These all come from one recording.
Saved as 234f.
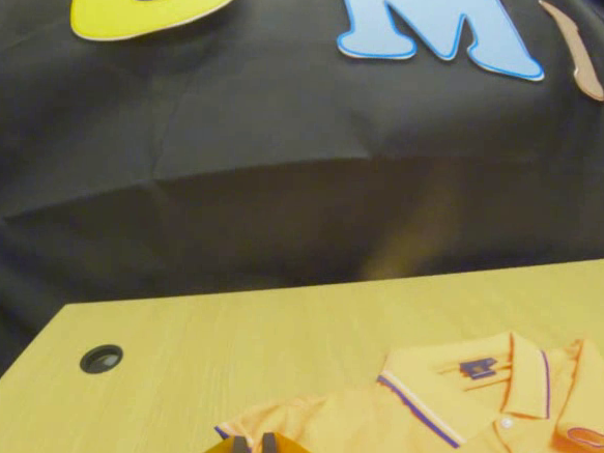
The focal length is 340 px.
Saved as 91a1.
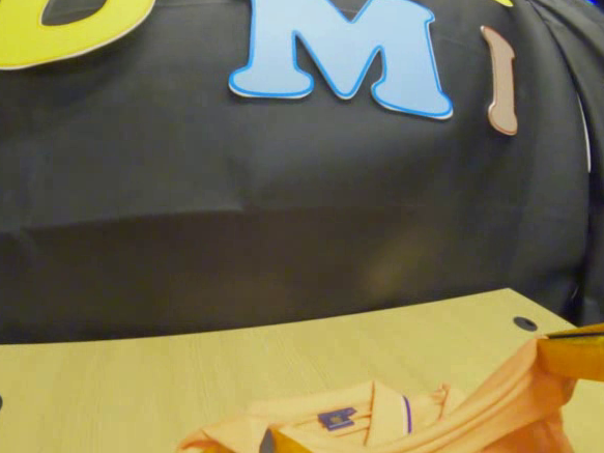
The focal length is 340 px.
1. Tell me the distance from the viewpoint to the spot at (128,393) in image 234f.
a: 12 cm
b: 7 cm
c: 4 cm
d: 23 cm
d
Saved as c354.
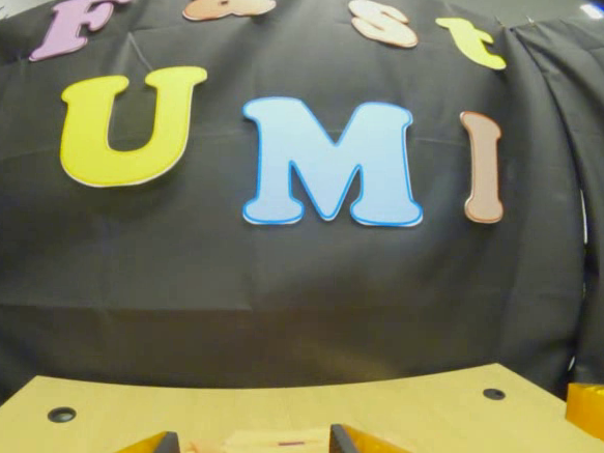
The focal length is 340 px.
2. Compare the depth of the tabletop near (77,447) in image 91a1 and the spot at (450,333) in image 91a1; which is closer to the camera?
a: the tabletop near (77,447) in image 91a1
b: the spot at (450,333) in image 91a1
a
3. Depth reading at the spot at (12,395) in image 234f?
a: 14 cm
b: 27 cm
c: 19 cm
c
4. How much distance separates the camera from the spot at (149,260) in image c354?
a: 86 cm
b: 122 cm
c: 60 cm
c
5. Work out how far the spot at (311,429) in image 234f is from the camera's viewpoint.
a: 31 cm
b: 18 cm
b
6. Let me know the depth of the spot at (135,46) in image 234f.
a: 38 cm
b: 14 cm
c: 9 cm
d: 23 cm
a
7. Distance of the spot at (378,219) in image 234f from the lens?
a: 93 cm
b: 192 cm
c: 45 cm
c
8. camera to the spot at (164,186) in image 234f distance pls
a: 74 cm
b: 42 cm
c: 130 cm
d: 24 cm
b
